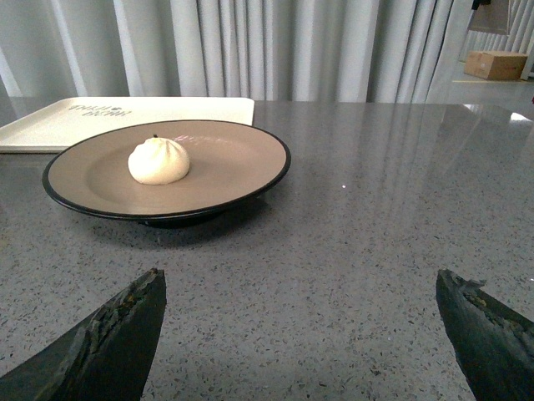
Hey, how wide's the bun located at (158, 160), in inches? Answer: 2
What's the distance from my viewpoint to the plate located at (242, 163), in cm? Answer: 36
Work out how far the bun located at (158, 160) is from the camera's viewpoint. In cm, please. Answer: 31
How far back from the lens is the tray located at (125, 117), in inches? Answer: 23
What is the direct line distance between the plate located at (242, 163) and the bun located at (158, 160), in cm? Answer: 9
